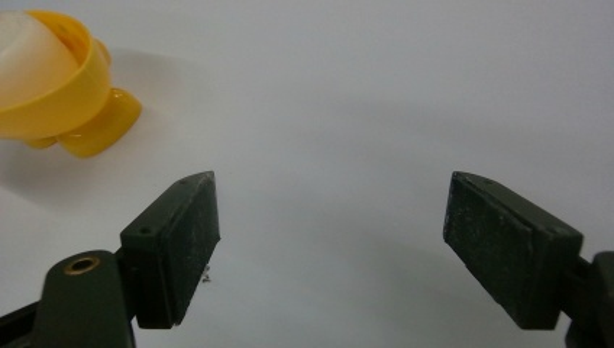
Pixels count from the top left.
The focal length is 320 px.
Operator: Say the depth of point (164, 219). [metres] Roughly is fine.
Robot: ~0.07m.
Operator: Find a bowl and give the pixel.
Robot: (89, 94)
